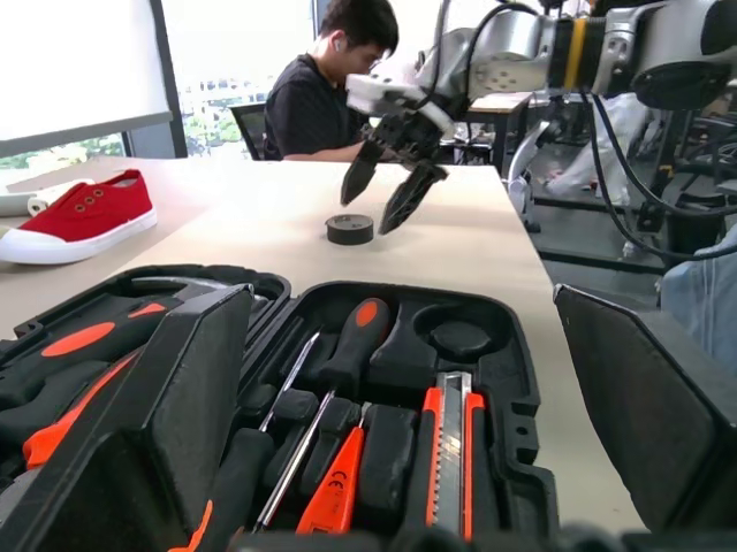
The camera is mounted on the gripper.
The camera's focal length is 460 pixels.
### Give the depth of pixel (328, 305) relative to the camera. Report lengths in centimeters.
It's 29.8 cm away.

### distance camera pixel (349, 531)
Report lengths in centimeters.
It's about 16.7 cm away.

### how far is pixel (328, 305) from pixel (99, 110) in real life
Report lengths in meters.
Roughly 1.003 m in a straight line.

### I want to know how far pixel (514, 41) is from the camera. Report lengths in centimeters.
I'd say 34.6 cm.

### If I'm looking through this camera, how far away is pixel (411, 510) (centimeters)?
Around 16.7 cm.

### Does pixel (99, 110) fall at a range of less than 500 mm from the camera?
no

